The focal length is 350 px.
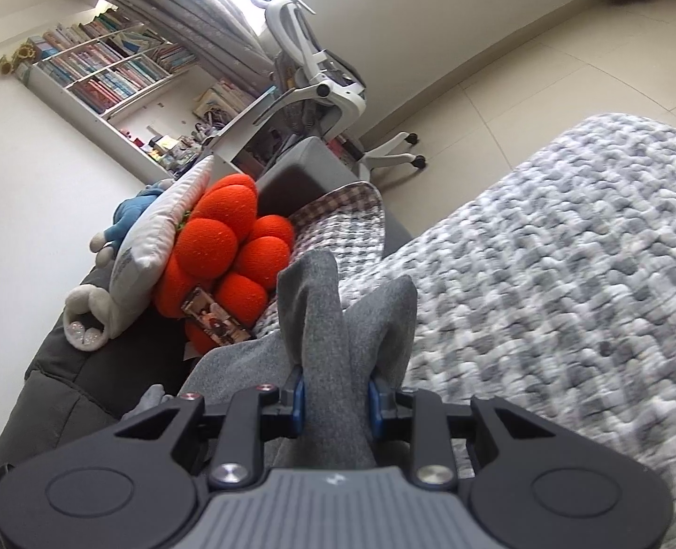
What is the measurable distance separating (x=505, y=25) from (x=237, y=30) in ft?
5.271

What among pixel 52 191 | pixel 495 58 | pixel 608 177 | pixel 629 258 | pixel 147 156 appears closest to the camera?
pixel 629 258

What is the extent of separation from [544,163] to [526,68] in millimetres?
1558

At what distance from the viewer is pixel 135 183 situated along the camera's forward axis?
1.338m

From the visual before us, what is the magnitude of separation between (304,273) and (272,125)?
2.060 m

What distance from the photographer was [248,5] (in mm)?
1670

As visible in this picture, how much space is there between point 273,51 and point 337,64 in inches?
32.71

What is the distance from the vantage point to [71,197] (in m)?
1.072

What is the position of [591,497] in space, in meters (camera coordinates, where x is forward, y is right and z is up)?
(0.040, 0.045, -0.039)

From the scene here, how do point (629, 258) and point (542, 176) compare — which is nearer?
point (629, 258)

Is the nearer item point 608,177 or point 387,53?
point 608,177

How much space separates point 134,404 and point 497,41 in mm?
2463

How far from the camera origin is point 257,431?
0.237ft

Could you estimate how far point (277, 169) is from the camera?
858 millimetres

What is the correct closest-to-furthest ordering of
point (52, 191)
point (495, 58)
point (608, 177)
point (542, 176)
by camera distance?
1. point (608, 177)
2. point (542, 176)
3. point (52, 191)
4. point (495, 58)

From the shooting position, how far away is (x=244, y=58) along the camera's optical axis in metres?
1.801

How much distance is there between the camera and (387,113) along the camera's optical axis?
2.122m

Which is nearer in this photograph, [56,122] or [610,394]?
[610,394]

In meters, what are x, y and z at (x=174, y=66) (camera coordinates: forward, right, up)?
(1.651, -0.967, 1.259)

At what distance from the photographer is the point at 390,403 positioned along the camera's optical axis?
0.097m

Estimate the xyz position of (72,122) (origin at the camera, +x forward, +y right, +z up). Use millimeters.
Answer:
(1156, -1224, 724)

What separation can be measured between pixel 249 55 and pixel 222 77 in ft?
0.800

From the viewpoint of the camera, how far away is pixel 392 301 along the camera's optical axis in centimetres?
14.7
